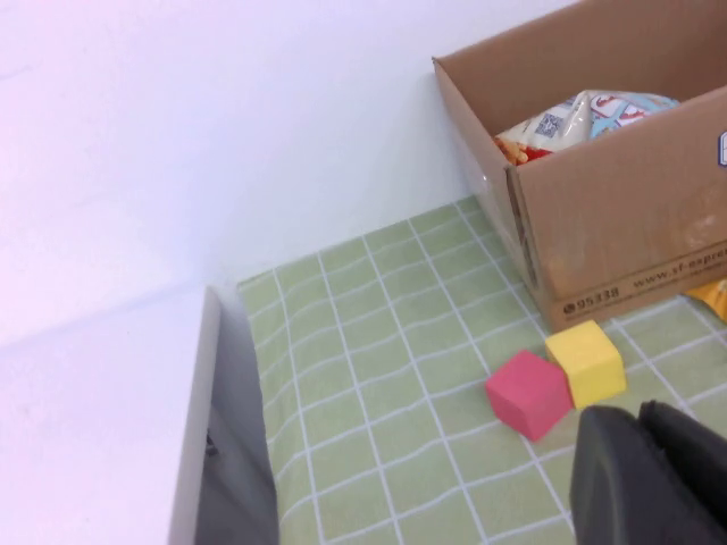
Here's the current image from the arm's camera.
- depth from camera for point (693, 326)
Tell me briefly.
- In this image, the depth of point (693, 326) is roughly 48.2 cm.
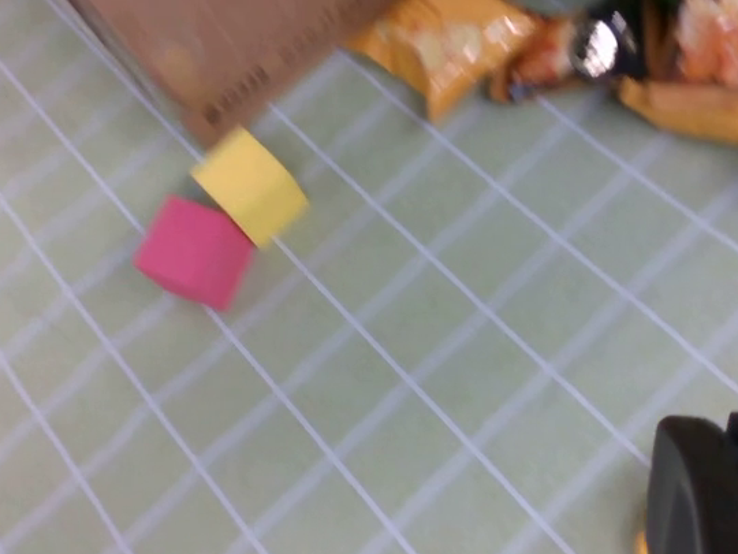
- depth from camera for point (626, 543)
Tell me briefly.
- In this image, the depth of point (626, 543) is roughly 33.4 cm.
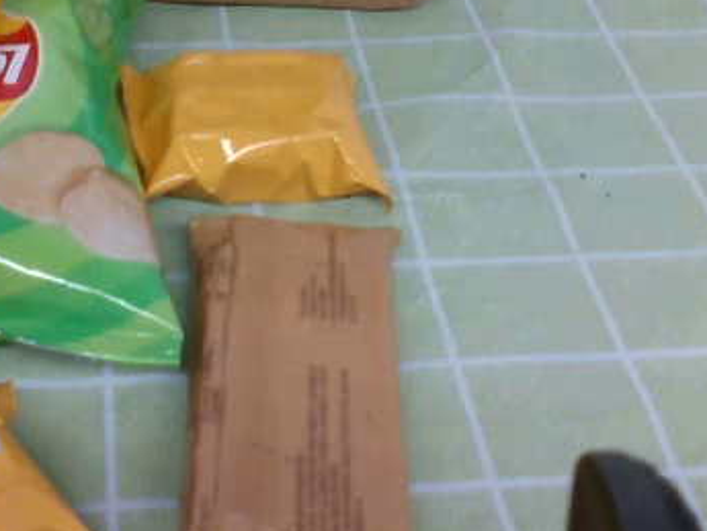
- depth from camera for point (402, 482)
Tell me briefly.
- In this image, the depth of point (402, 482) is roughly 30.4 cm.
